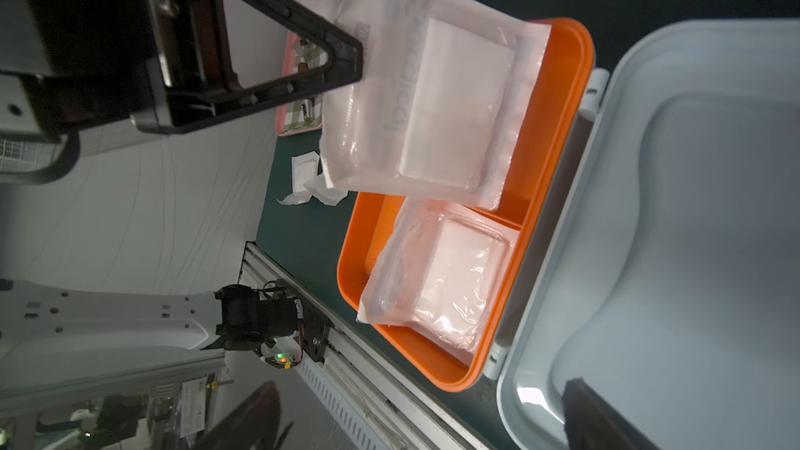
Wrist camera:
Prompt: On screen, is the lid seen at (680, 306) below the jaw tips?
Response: no

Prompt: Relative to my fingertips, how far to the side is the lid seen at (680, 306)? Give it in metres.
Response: right by 0.137

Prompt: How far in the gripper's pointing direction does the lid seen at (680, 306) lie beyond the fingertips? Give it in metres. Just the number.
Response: 0.060

